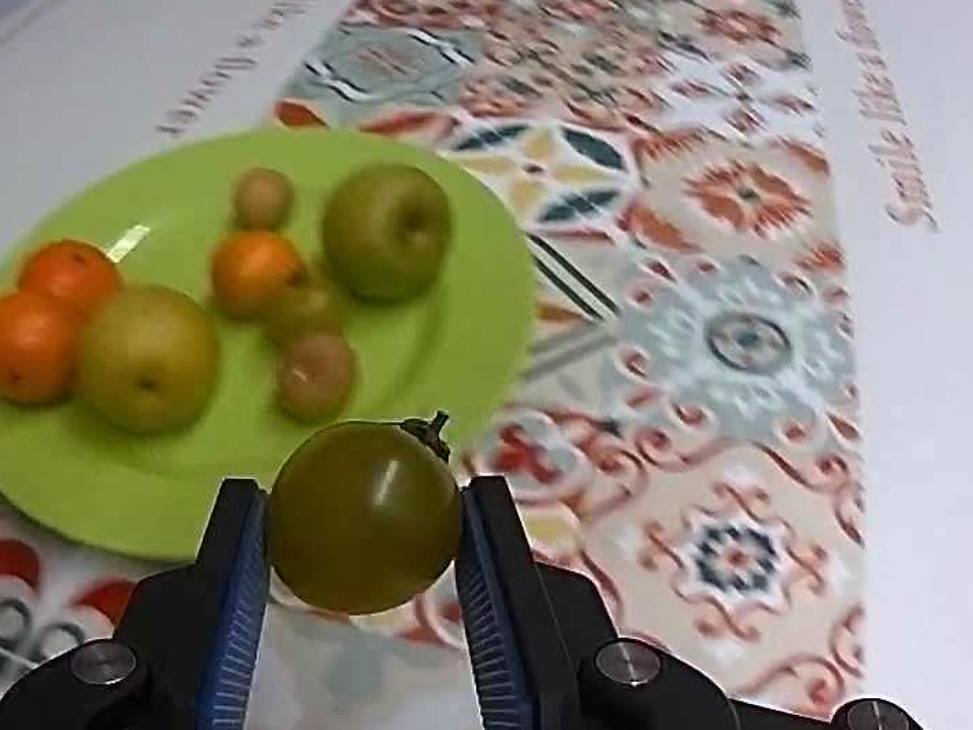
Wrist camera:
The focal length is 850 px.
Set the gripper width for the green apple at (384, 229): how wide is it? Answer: 4.7 cm, roughly.
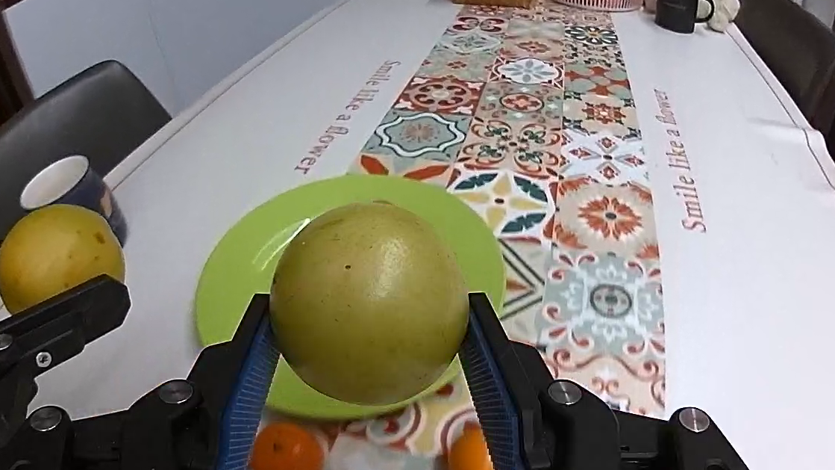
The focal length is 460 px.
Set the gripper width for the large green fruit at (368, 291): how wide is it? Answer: 4.3 cm, roughly.
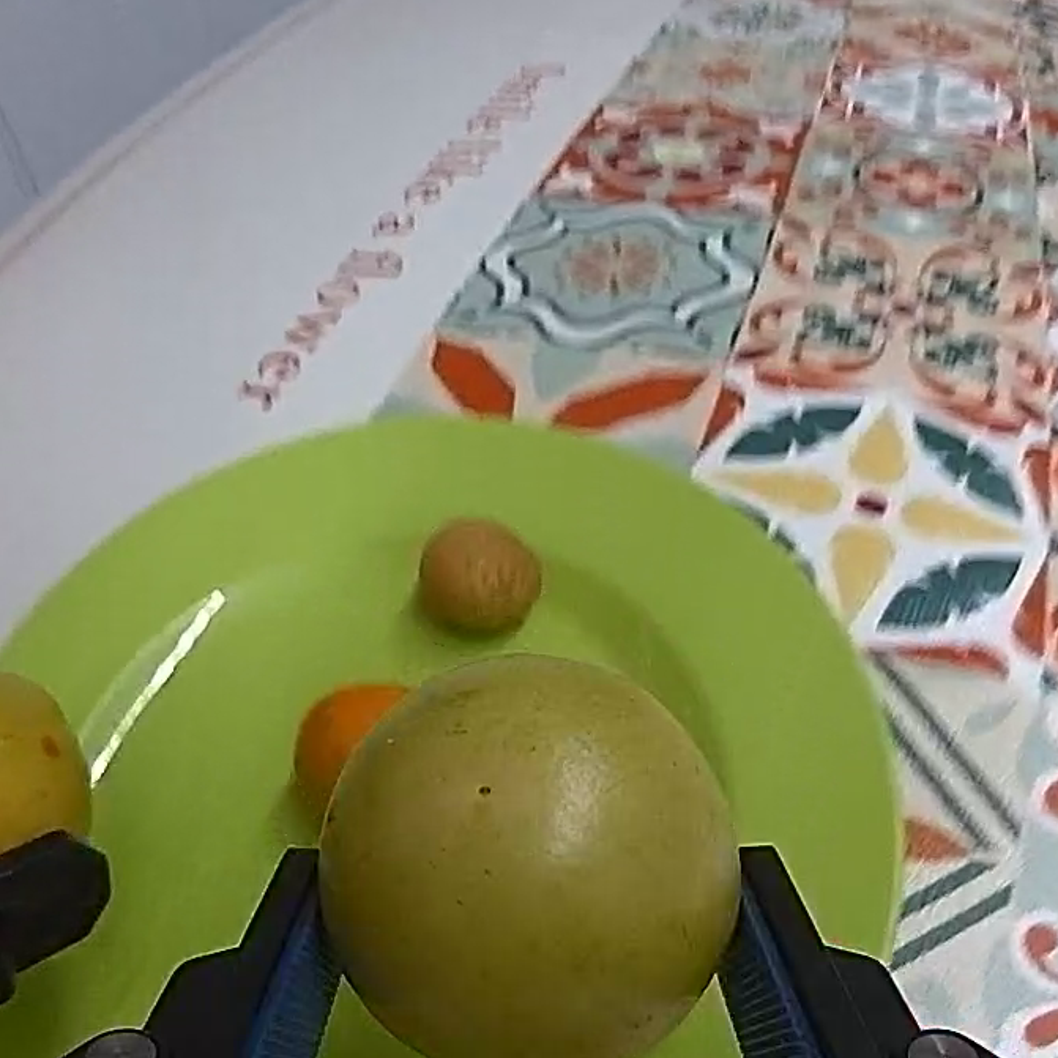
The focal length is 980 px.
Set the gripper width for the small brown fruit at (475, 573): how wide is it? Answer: 2.8 cm, roughly.
